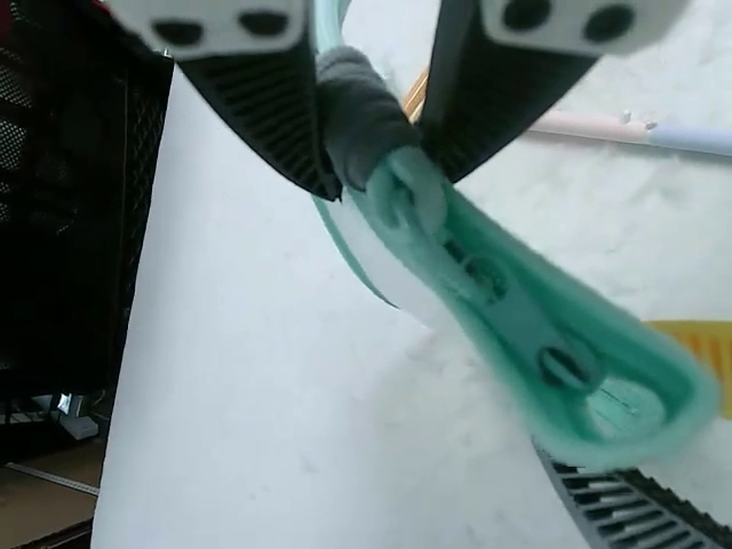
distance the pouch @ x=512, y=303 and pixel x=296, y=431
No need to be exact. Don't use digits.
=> Twenty-nine centimetres.
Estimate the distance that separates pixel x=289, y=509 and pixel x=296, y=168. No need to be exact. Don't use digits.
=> Twenty-nine centimetres.
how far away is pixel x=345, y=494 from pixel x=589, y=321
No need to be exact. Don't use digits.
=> Twenty-eight centimetres.
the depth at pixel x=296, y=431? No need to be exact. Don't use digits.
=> Thirty-six centimetres.
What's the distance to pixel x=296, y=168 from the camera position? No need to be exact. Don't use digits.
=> Twelve centimetres.
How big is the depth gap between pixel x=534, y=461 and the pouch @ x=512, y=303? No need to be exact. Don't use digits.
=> Eighteen centimetres.
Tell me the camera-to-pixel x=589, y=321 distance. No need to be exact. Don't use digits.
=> Nine centimetres.
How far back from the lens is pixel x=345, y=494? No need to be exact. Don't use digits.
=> Thirty-three centimetres.
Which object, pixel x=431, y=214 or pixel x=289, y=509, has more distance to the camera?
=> Pixel x=289, y=509.
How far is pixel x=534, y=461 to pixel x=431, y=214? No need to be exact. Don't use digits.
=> Twenty-two centimetres.
